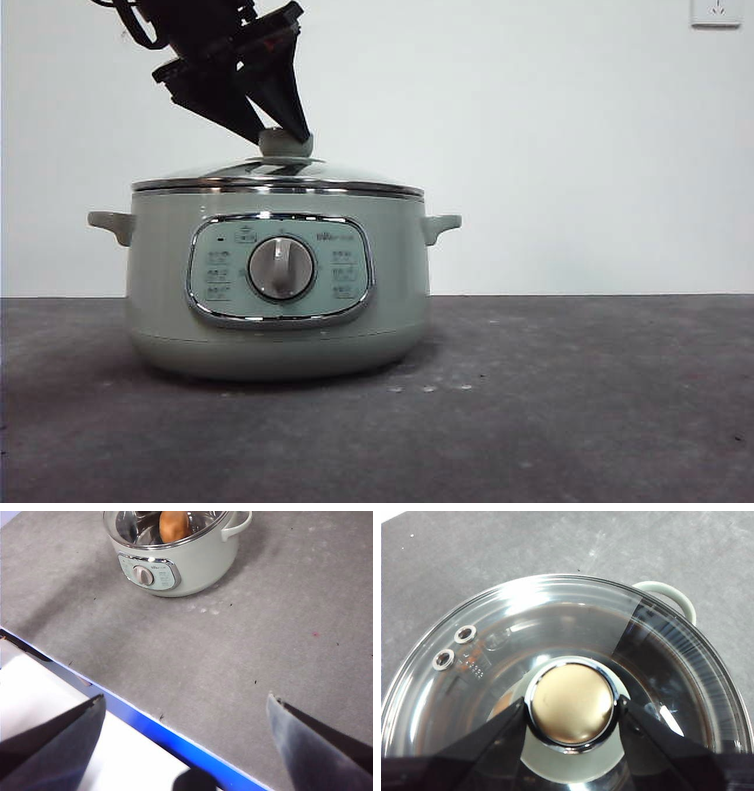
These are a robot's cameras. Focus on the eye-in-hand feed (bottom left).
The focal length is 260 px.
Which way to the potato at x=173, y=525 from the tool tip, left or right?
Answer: Left, I think.
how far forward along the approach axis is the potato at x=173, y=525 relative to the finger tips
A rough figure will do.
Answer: Roughly 43 cm ahead of the tips.
